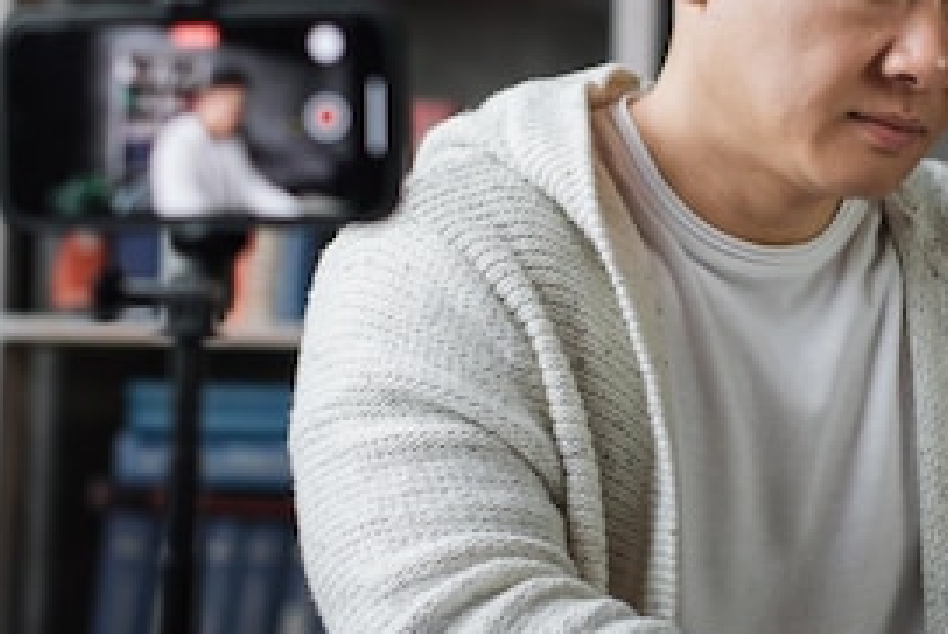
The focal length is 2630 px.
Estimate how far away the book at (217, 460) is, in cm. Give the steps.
Edge pixels: (111, 459), (291, 472)
True span ≈ 21.3 cm
Span in the image = √((291 − 111)² + (472 − 459)²) = 180 px
Distance = focal length × true span ÷ span in the image = 2630 × 21.3 ÷ 180 = 311.2 cm
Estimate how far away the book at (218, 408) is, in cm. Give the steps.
Edge pixels: (123, 407), (289, 413)
True span ≈ 19.8 cm
Span in the image = √((289 − 123)² + (413 − 407)²) = 166 px
Distance = focal length × true span ÷ span in the image = 2630 × 19.8 ÷ 166 = 313.7 cm
